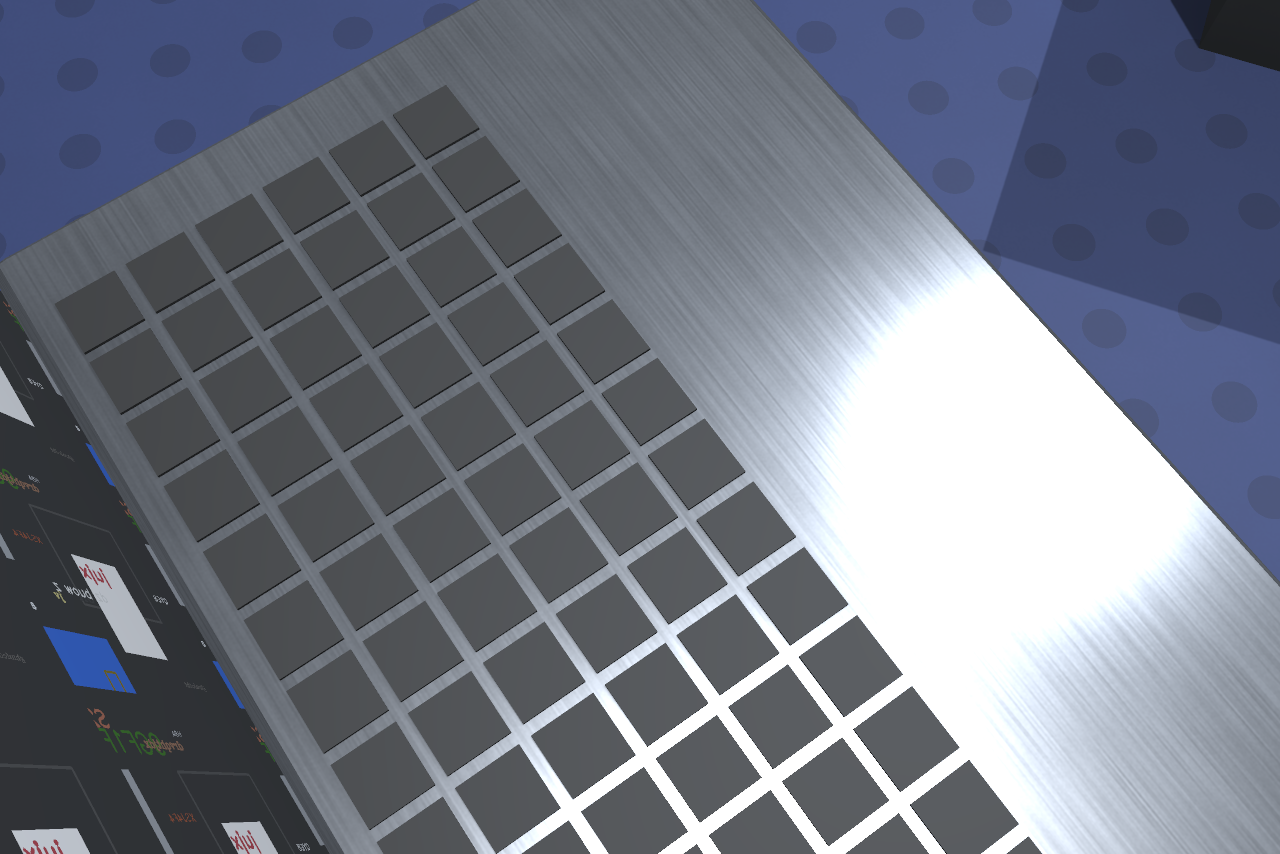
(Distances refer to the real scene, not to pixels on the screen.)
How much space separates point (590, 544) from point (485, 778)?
55 millimetres

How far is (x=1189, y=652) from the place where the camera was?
0.296 m

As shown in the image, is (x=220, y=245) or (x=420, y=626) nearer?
(x=420, y=626)

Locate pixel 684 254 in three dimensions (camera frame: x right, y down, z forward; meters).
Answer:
(0.011, -0.042, 0.334)

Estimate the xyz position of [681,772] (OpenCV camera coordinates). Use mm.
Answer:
(9, 73, 286)

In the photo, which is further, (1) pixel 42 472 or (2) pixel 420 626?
(2) pixel 420 626

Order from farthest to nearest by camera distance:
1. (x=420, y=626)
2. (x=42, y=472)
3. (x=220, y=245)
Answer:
1. (x=220, y=245)
2. (x=420, y=626)
3. (x=42, y=472)

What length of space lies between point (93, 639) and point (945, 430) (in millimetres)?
187

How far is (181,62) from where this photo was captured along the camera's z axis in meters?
0.371

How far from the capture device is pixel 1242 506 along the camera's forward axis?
0.321 metres

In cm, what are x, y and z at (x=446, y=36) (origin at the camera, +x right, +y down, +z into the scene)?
(-5.1, -10.3, 35.9)

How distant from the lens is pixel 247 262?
0.333 meters

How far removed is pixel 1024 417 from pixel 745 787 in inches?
4.25

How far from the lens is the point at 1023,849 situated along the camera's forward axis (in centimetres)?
28.0

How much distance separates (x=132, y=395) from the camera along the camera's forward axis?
319mm

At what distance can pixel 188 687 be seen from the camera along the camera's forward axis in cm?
26.5

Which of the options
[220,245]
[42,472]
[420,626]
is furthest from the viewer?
[220,245]

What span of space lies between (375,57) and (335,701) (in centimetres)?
16.9

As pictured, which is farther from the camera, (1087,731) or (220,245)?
(220,245)

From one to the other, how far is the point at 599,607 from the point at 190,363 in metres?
0.114

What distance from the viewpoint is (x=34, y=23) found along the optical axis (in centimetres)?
37.6

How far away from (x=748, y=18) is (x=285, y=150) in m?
0.126

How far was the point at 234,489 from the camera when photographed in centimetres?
31.0
